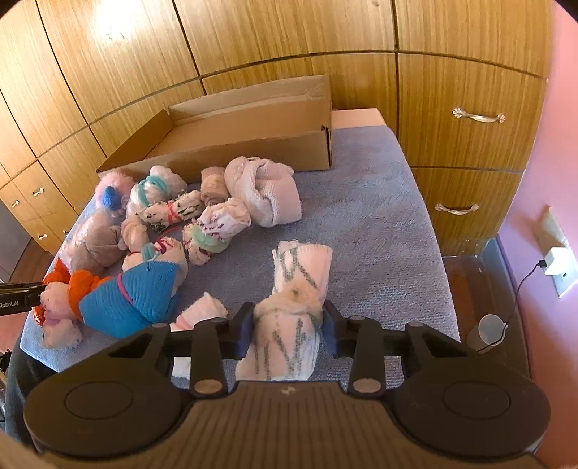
**Question:** Say which is nearer to the lens: the wooden wardrobe at x=289, y=43 or the surface at x=365, y=268.
(A) the wooden wardrobe at x=289, y=43 (B) the surface at x=365, y=268
**Answer:** B

**Question:** What depth does the camera see the cardboard box at x=252, y=144 at?
(A) 51.6 centimeters (B) 25.5 centimeters
**Answer:** B

**Question:** Quick sanity check: the folded white towel roll at x=263, y=188 more than 30 centimeters out from the camera?
(A) Yes (B) No
**Answer:** B

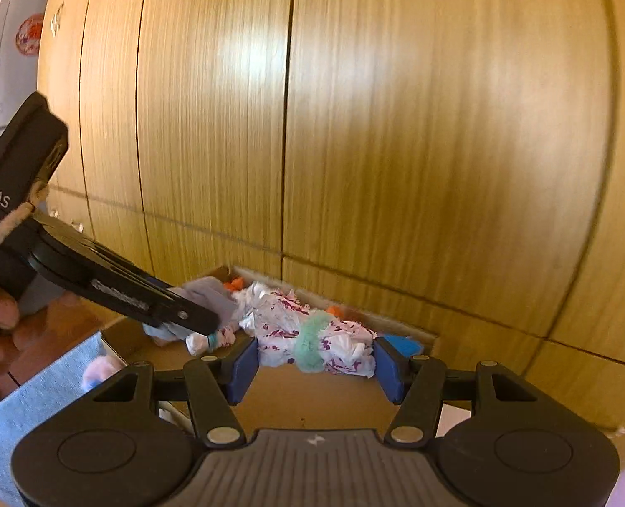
**Question:** Say which is nearer to the lens: the surface at x=555, y=327 or the surface at x=98, y=192.
(A) the surface at x=555, y=327 (B) the surface at x=98, y=192
**Answer:** A

**Question:** What depth does the camera see the surface at x=211, y=370 at?
(A) 38.9 centimeters (B) 9.1 centimeters (C) 18.8 centimeters
**Answer:** B

**Question:** Quick sanity check: the surface at x=527, y=375 more than 60 centimeters out from the camera?
(A) Yes (B) No
**Answer:** B

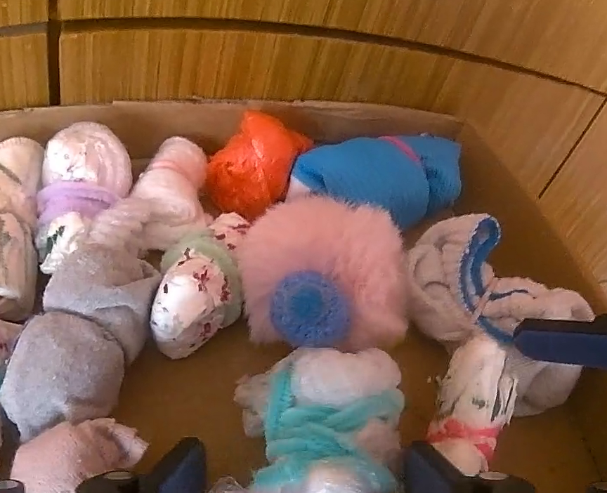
**Question:** Say which is nearer to the lens: the grey roll at x=73, y=346 or the blue roll at x=381, y=177.
(A) the grey roll (B) the blue roll
**Answer:** A

**Question:** What depth does the camera see the surface at x=114, y=392 at?
(A) 7.1 centimeters (B) 15.0 centimeters
**Answer:** B

**Question:** Quick sanity check: the blue knit cap at x=317, y=281 more than 30 centimeters out from the camera?
(A) Yes (B) No
**Answer:** B

